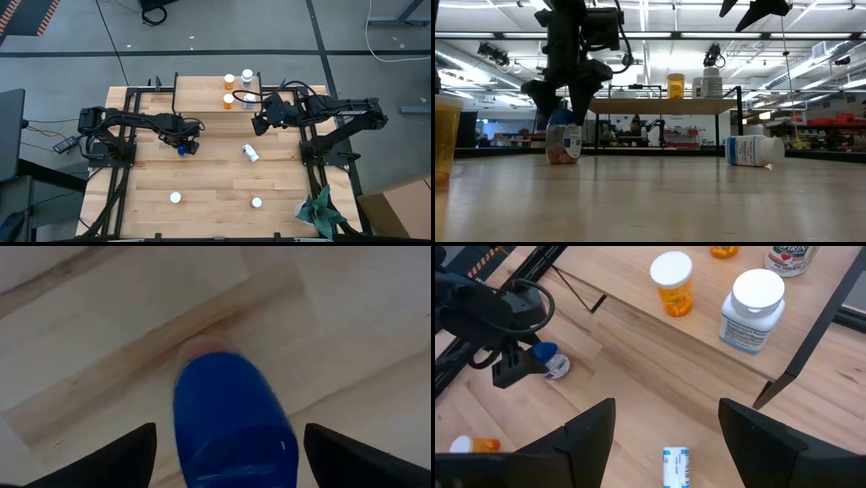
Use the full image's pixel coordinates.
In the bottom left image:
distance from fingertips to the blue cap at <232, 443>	1.3 in
